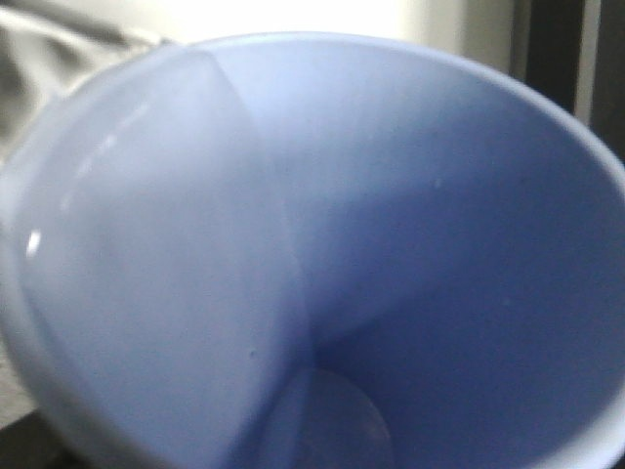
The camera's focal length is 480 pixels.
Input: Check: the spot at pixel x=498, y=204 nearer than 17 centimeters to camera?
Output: Yes.
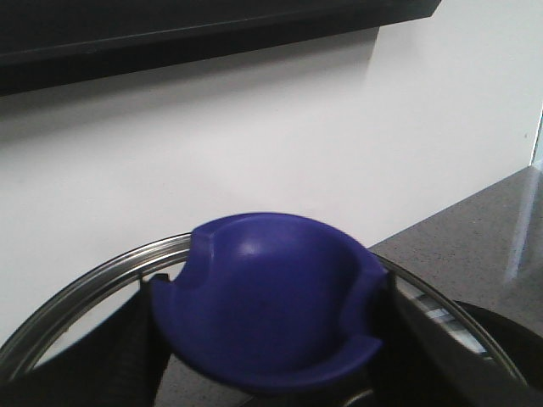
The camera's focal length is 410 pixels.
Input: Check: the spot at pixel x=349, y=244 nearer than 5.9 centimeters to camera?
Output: No.
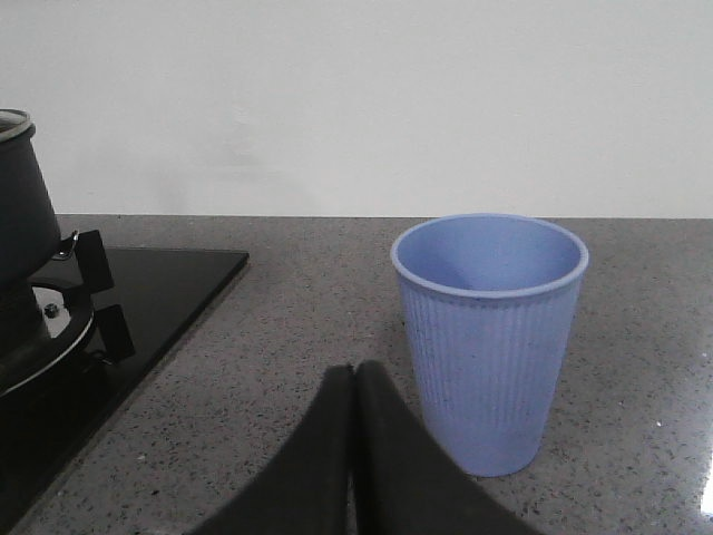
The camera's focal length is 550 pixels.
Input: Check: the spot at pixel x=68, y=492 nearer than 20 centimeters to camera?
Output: No.
